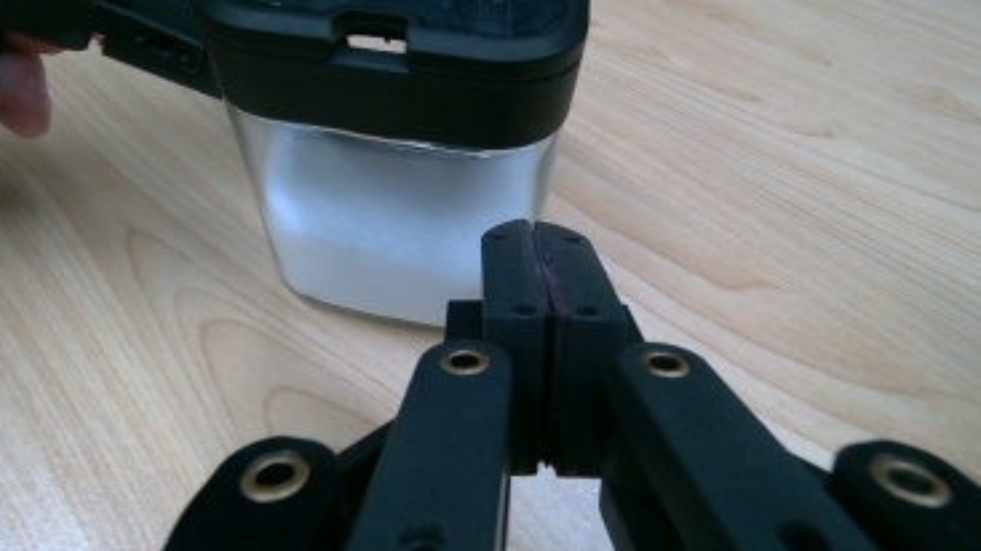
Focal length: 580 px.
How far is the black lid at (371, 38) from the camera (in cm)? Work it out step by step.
Physical span ≈ 6.5 cm
Edge pixels: (207, 38), (584, 38)
Apparent span = 584 - 207 = 377 px
Depth = focal length * physical span / apparent span = 580 * 6.5 / 377 = 10.0 cm
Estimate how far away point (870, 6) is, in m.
0.315
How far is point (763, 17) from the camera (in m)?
0.298
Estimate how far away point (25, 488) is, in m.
0.125
